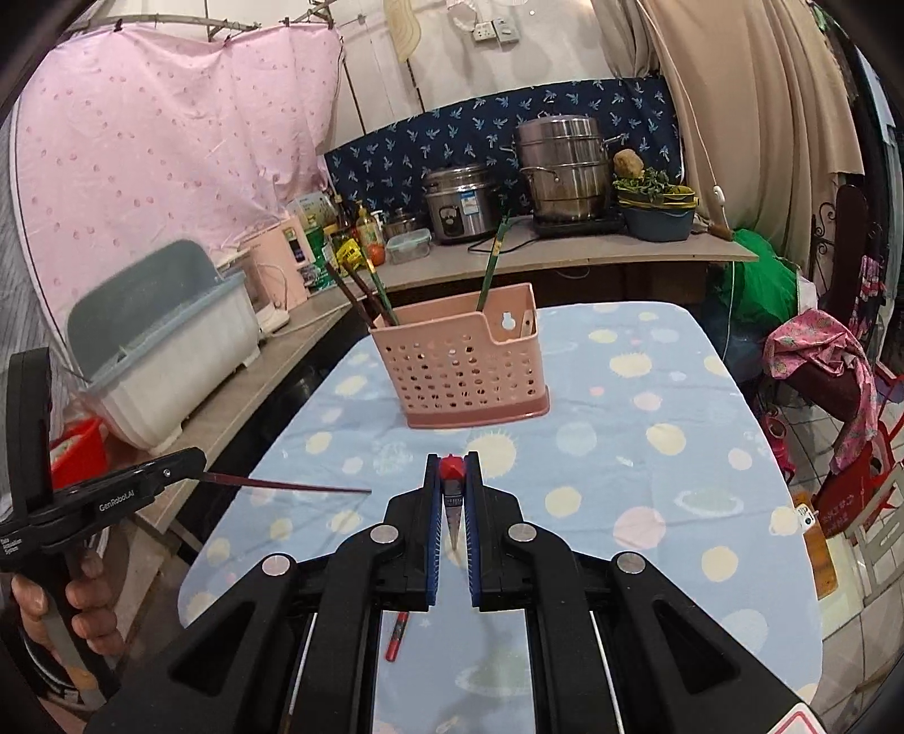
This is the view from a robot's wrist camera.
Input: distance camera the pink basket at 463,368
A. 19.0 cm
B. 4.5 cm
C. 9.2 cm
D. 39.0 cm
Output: D
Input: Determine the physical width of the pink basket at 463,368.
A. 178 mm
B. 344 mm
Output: A
